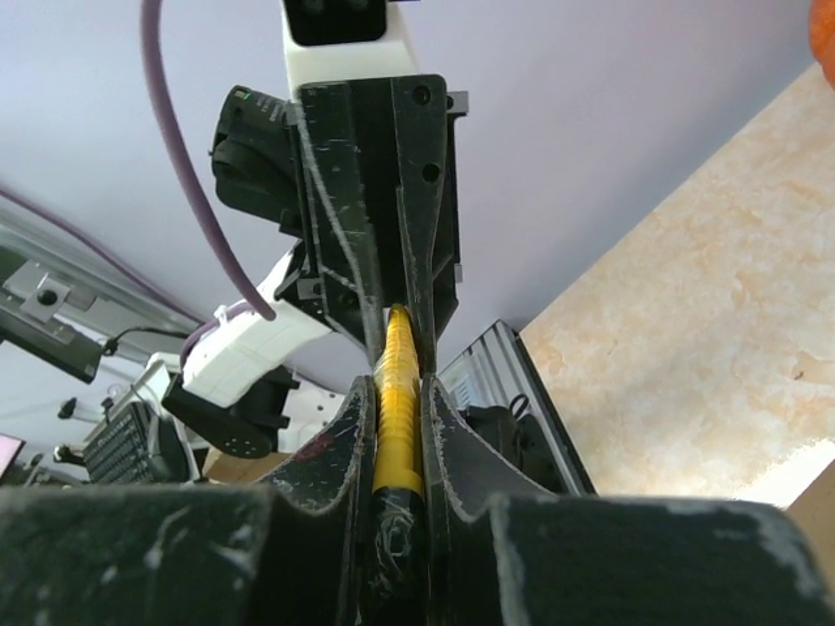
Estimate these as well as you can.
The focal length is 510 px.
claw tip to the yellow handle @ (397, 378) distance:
15 millimeters
